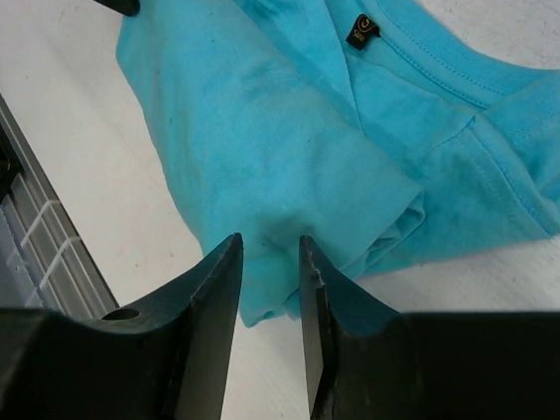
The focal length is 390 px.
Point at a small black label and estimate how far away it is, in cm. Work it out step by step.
Location: (363, 28)
Edges: (352, 45), (372, 22)
Size in the image = √((372 − 352)² + (45 − 22)²) = 30 px
Actual size ≈ 1.5 cm
Distance from the camera = focal length × actual size / size in the image = 390 × 1.5 / 30 = 19.5 cm
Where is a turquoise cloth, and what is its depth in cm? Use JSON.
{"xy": [412, 149], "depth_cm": 18.6}
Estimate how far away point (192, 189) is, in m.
0.180
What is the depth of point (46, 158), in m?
0.361
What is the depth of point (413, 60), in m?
0.189
